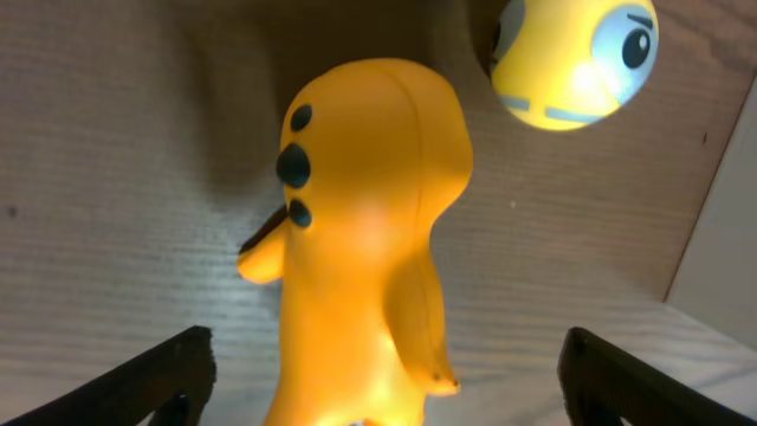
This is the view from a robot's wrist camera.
**Question:** To look directly at the yellow ball, should a person sharing the camera's viewpoint turn left or right?
Options: right | left
**Answer:** right

**Question:** If the gripper's lateral error is its position minus the yellow ball's, with rightward positive in the camera view, is that error positive or negative?
Options: negative | positive
**Answer:** negative

**Question:** If detections are sorted by top-left-origin y in ascending order, which comes first, the yellow ball or the orange toy?
Options: the yellow ball | the orange toy
**Answer:** the yellow ball

